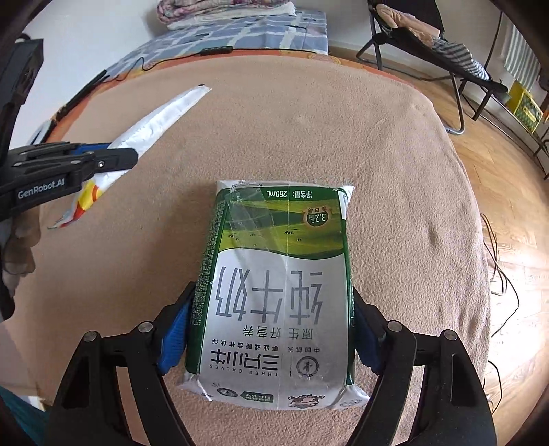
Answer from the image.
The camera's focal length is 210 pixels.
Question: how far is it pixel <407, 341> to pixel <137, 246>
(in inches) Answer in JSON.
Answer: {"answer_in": 6.8}

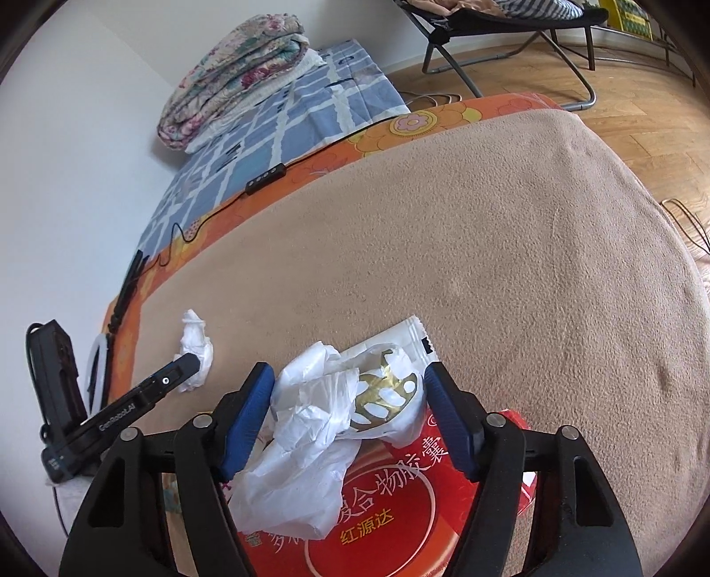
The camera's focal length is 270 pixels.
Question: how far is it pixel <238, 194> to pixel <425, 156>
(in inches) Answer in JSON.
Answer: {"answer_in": 11.9}

